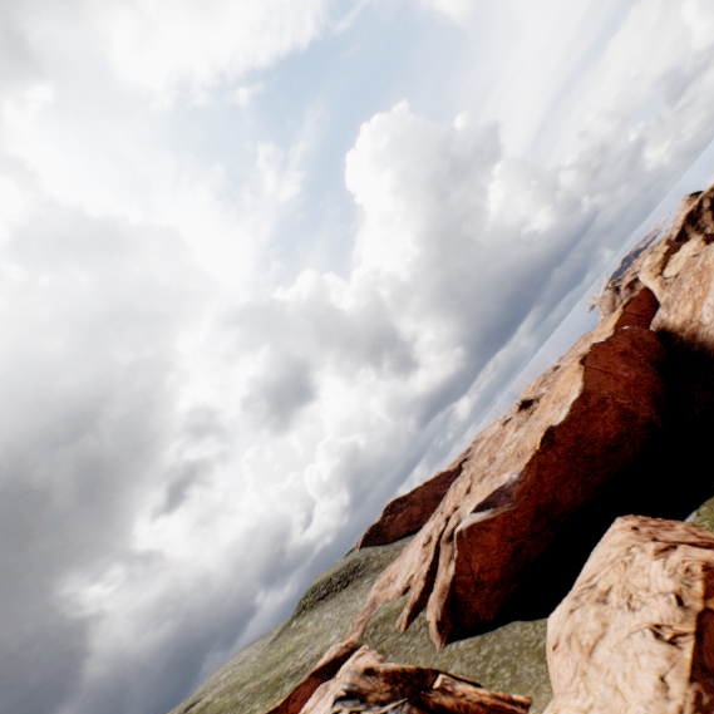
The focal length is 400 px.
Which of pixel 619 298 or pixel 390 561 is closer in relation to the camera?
pixel 390 561

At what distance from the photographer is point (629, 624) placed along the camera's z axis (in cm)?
1430

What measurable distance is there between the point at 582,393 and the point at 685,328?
2058 centimetres

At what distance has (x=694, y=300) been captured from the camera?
4420 centimetres

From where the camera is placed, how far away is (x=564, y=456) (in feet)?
107

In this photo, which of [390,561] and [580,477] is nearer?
[580,477]

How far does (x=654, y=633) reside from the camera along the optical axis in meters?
13.0

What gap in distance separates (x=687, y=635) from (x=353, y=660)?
2810 centimetres

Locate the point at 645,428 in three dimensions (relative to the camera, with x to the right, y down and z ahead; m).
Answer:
(24.48, 6.24, 35.04)

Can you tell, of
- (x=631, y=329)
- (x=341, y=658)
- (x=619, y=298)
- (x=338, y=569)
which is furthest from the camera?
(x=619, y=298)

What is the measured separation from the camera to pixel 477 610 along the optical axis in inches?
1103

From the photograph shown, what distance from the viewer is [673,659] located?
12006mm

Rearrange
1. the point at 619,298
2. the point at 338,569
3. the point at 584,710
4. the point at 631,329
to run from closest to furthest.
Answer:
the point at 584,710 < the point at 631,329 < the point at 338,569 < the point at 619,298

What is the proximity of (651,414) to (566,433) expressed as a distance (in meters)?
9.54

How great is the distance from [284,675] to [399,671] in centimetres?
3069

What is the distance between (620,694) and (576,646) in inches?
128

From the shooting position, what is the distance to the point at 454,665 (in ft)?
82.8

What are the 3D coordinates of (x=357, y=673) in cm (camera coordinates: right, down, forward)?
(-2, 1594, 1955)

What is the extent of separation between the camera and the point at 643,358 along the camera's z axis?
4285 centimetres

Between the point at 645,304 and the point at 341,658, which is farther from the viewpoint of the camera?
the point at 645,304

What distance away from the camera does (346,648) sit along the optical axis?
36488 mm

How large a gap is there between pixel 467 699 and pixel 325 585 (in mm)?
54042

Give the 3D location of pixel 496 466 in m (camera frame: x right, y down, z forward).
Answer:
(14.11, 11.29, 41.11)
